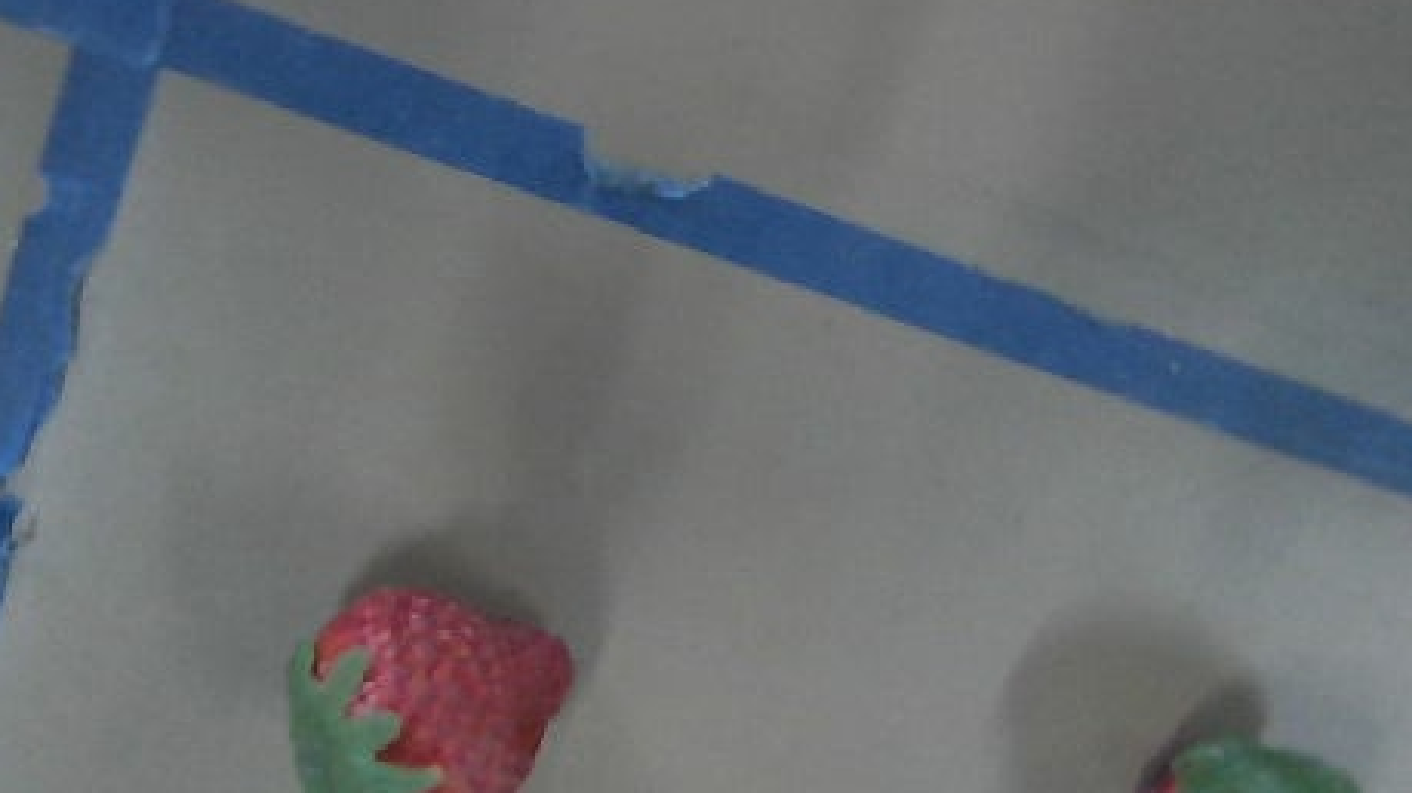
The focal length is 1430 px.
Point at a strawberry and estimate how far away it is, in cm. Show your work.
Location: (422, 696)
Edge pixels: (290, 689), (526, 770)
Size in pixels = √((526 - 290)² + (770 - 689)²) = 250 px
Actual size ≈ 3.0 cm
Distance from the camera = focal length · actual size / size in pixels = 1430 · 3.0 / 250 = 17.2 cm
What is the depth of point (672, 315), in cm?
18.0
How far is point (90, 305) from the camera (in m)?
0.17
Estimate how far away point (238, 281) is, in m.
0.17
